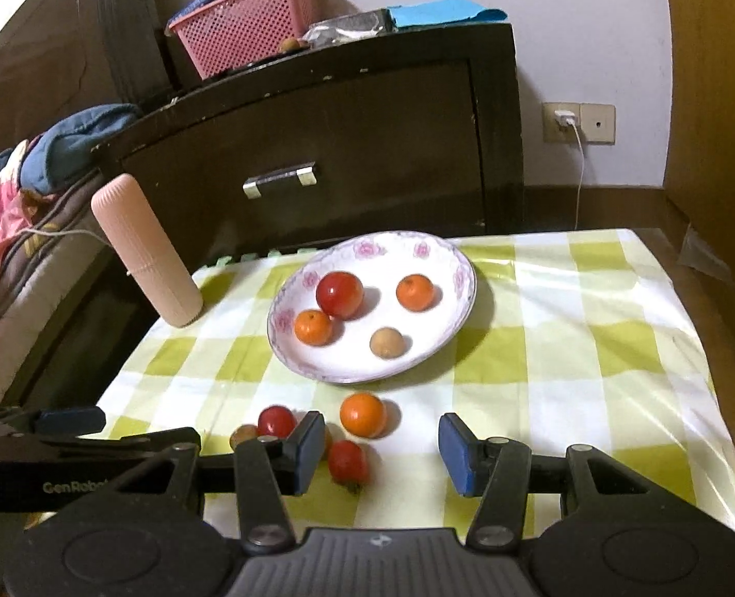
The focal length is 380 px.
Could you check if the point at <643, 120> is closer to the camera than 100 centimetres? yep
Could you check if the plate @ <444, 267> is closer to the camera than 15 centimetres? nope
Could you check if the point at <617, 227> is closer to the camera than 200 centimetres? yep
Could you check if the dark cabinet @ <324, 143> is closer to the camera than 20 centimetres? nope
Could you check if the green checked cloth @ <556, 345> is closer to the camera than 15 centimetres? nope
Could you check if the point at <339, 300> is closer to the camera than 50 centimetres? yep
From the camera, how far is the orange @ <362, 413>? about 24.9 centimetres
